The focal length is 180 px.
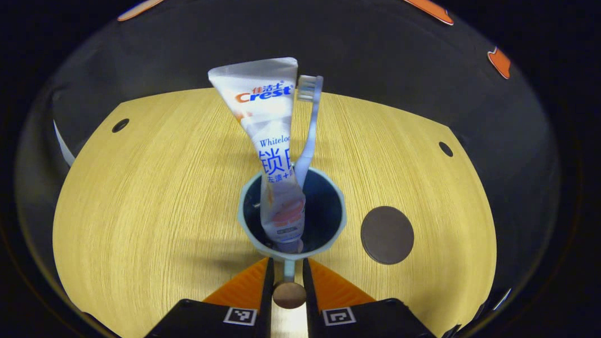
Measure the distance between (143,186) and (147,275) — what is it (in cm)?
15.8

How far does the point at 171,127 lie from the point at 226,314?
36.7 cm

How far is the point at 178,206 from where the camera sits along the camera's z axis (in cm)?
20.1

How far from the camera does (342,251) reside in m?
0.202

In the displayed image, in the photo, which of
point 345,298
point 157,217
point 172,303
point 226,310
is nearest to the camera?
point 226,310

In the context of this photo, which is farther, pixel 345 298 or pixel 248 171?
pixel 248 171

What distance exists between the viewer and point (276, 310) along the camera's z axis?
0.140 metres

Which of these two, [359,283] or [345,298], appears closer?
[345,298]

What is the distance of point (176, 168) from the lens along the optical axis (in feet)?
0.774

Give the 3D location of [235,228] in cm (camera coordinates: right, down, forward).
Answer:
(-8.0, 8.3, 20.2)

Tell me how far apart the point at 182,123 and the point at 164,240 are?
0.253 metres

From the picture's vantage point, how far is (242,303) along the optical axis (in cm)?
6.9

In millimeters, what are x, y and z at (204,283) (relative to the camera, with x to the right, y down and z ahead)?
(-109, 148, 147)

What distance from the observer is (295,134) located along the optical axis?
12.73 inches

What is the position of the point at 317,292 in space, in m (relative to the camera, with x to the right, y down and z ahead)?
(0.013, 0.085, 0.087)

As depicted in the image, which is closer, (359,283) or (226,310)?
(226,310)

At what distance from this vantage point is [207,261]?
6.54 inches

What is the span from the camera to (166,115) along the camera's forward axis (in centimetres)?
30.4

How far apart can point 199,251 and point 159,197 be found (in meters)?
0.113

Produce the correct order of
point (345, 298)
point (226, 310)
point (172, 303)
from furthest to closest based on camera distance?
point (172, 303) > point (345, 298) > point (226, 310)

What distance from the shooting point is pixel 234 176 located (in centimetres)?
24.5

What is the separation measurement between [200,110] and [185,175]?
17.8cm

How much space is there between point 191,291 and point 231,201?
147 millimetres
